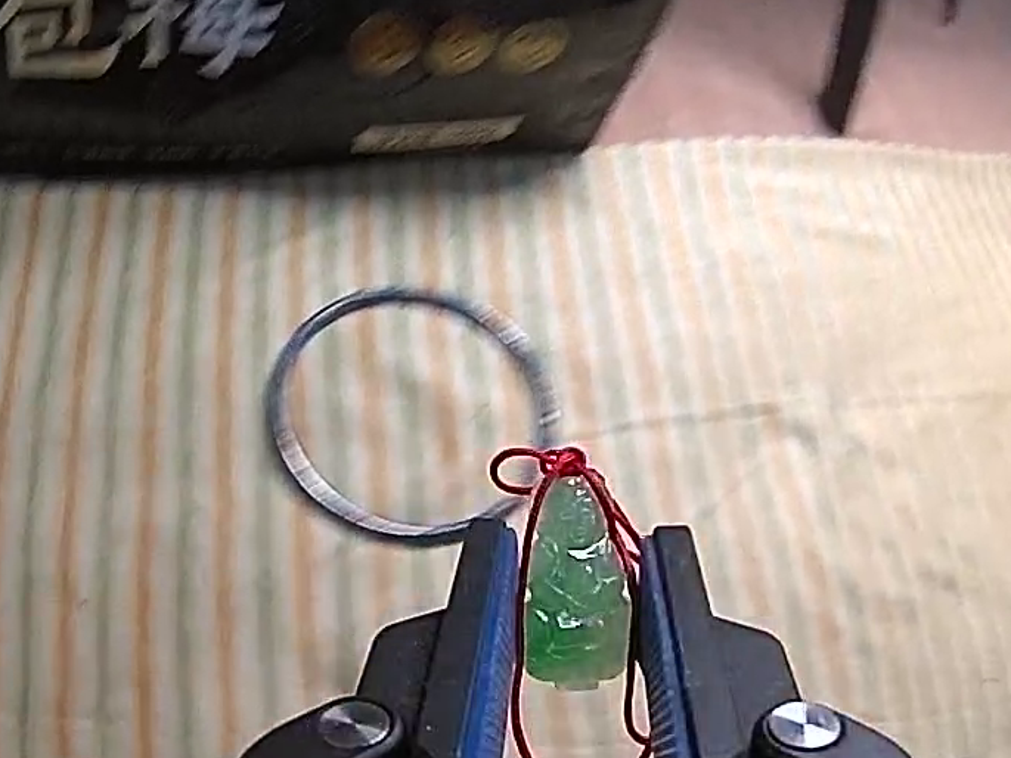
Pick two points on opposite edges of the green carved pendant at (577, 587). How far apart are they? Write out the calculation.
Physical size ≈ 3.1 cm
Endpoints: (577, 477), (577, 689)
Size in pixels = 689 − 477 = 212 px
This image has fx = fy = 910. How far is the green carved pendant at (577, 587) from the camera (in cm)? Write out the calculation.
Distance = focal length × physical size / size in pixels = 910 × 3.1 / 212 = 13.3 cm
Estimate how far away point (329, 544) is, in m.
0.200
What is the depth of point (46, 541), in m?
0.176
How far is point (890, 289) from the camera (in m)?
0.298
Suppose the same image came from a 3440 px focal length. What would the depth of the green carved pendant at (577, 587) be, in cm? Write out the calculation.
Distance = focal length × physical size / size in pixels = 3440 × 3.1 / 212 = 50.3 cm
